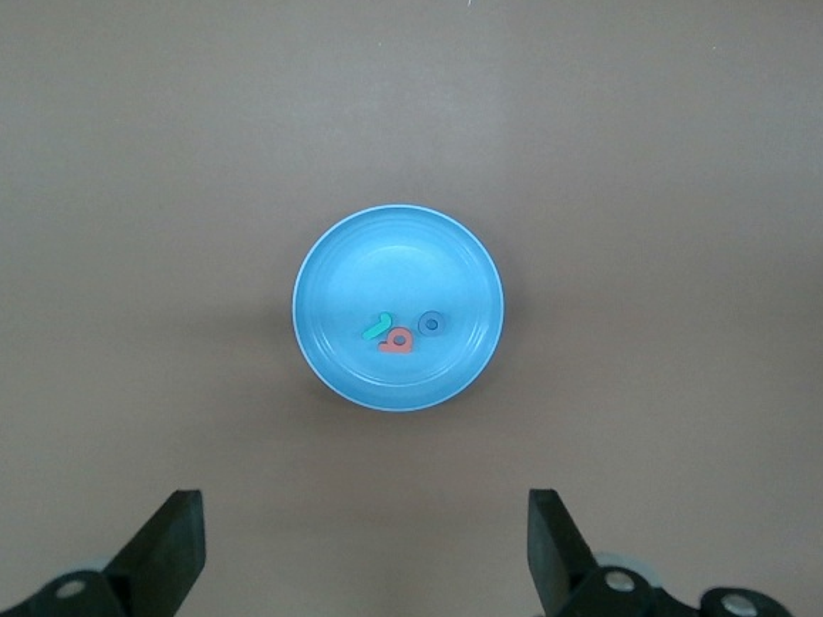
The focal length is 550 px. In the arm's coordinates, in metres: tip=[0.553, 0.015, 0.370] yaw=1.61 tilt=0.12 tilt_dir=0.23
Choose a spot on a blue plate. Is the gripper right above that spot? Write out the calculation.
Blue plate: pixel (400, 287)
Where the gripper would land: (382, 281)
Offset right in the picture ~ 0.017 m
Offset up in the picture ~ -0.007 m
Picture right, in the arm's axes = (cos(yaw), sin(yaw)) = (cos(1.61), sin(1.61)) = (-0.039, 0.999)
Picture up, in the arm's axes = (-sin(yaw), cos(yaw)) = (-0.999, -0.039)
Move = offset right * picture right + offset up * picture up = 0.017 * (-0.039, 0.999) + (-0.007) * (-0.999, -0.039) = (0.006, 0.017) m
New position = tip + move = (0.553, 0.015) + (0.006, 0.017) = (0.559, 0.032) m
Distance to move = sqrt(0.006**2 + 0.017**2) = 0.018 m
Lined up (within 0.02 m)? 0.018 < 0.02, so yes
